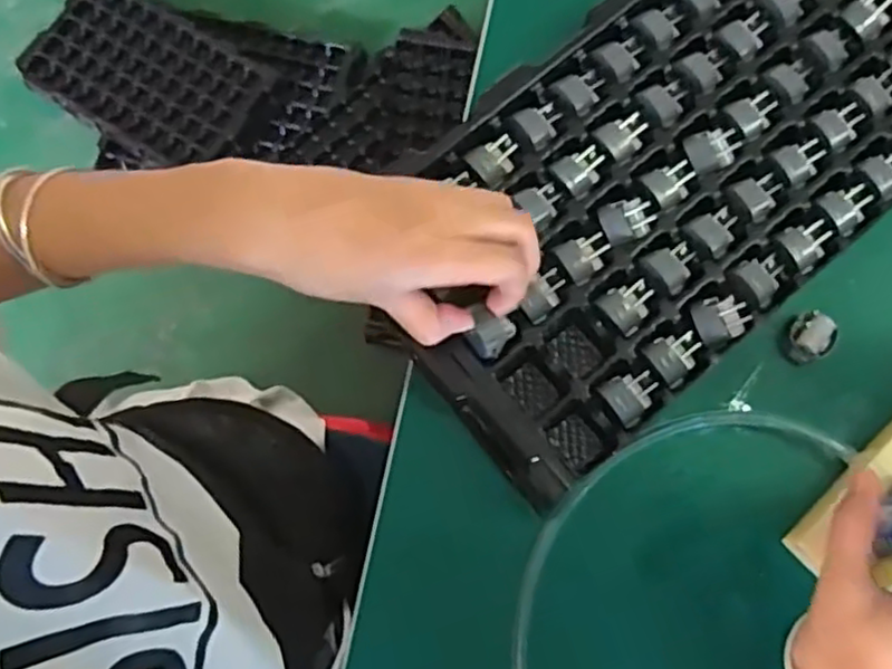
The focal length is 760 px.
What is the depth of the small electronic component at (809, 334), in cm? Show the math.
Edge pixels: (784, 336), (838, 336)
Real size ≈ 3.0 cm
Size in pixels = 838 - 784 = 54 px
Depth = focal length * real size / size in pixels = 760 * 3.0 / 54 = 42.2 cm
